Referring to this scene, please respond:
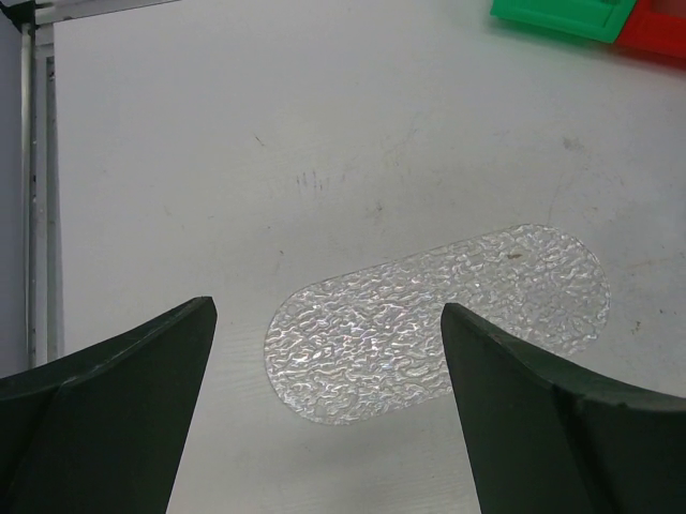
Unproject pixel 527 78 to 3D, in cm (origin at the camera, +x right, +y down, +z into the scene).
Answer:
(18.5, -18.1, 41.4)

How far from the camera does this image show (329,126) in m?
0.403

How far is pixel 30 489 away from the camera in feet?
0.220

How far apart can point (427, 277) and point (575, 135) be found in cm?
20.3

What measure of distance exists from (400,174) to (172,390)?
0.314 metres

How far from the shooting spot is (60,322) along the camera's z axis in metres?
0.359

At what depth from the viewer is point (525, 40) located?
0.426 m

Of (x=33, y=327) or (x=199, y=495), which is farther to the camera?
(x=33, y=327)

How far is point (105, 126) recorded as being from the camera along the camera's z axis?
0.408 metres

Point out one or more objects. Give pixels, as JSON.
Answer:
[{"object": "clear pebbly oval mat", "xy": [434, 321]}]

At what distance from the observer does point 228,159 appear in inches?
15.55

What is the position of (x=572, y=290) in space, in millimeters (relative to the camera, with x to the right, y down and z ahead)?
(196, 24, 354)

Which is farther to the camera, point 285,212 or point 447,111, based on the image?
point 447,111

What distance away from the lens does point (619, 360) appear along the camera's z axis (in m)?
0.338

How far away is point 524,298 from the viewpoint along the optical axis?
35.2cm

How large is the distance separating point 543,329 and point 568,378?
294 millimetres

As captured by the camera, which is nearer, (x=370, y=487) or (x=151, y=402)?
(x=151, y=402)

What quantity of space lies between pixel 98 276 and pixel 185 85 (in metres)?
0.206
